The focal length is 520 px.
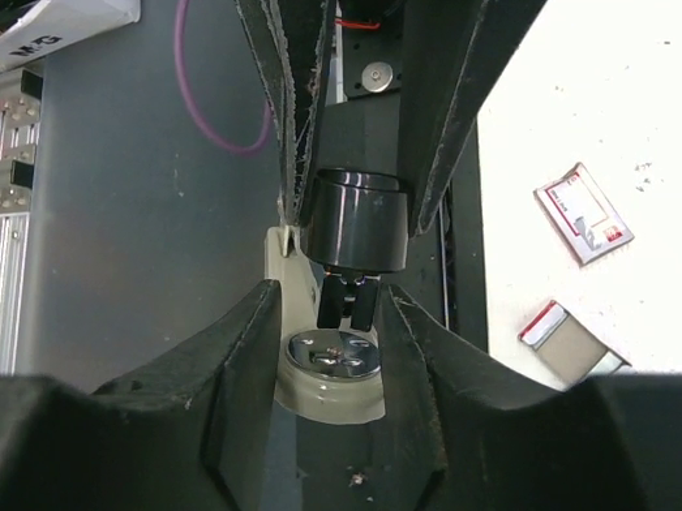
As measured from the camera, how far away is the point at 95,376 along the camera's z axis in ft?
1.809

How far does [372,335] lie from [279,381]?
0.028m

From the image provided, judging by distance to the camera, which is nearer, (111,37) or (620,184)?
(620,184)

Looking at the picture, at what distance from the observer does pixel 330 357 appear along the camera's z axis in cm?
14.0

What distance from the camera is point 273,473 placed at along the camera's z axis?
0.459 metres

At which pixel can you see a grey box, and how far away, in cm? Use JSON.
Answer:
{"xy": [573, 339], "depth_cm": 37.4}

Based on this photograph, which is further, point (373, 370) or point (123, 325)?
point (123, 325)

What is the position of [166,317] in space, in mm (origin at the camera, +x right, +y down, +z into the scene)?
(-178, 63, 526)

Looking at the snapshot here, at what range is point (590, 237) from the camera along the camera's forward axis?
370 millimetres

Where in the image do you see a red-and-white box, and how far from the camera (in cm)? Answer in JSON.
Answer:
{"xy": [583, 213], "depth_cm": 37.4}

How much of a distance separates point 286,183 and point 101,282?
1.652 ft

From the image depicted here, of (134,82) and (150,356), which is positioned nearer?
(150,356)

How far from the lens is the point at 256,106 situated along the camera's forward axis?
51.7cm

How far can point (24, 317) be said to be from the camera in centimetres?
60.8

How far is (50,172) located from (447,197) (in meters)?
0.495

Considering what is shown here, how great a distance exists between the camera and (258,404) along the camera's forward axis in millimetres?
106

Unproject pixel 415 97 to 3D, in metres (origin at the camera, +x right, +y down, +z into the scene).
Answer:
(0.020, -0.042, 0.134)

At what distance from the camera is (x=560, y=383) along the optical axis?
375 millimetres

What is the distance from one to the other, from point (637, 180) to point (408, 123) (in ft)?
1.014
